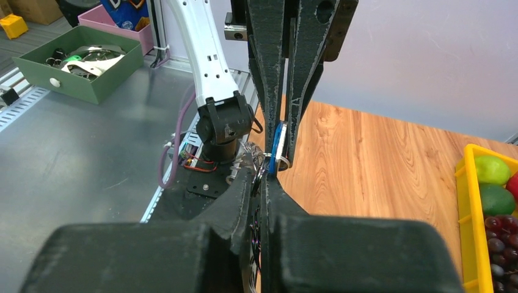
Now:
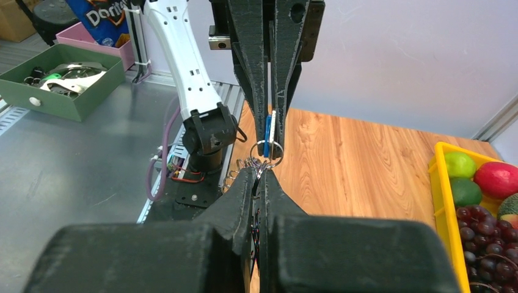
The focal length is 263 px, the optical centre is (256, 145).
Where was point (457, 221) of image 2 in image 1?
[485, 231]
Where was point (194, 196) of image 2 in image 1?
[205, 186]
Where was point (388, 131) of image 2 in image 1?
[412, 129]
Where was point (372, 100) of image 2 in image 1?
[397, 95]
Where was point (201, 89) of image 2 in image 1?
[218, 76]
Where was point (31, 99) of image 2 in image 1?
[51, 80]
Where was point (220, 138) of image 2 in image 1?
[235, 129]
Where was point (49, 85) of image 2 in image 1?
[69, 66]
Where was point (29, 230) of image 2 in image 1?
[44, 209]
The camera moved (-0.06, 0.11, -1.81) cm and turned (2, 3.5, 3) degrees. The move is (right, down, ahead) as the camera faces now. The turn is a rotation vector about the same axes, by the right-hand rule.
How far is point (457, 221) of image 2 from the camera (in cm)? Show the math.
Match in image 1: (485, 231)
Lens distortion: small
Without the rotation = (485, 231) rotated by (-2, -3.5, -3) degrees = (465, 225)
Parallax in x = 465 - 457 = 8 px, too small to triangulate
Depth by eye: about 46.3 cm
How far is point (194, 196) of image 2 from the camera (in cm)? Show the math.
Match in image 1: (205, 186)
Lens distortion: small
Without the rotation = (205, 186) rotated by (-2, -3.5, -3) degrees = (190, 199)
Parallax in x = 190 - 194 = -4 px, too small to triangulate
Depth by eye: about 48.7 cm
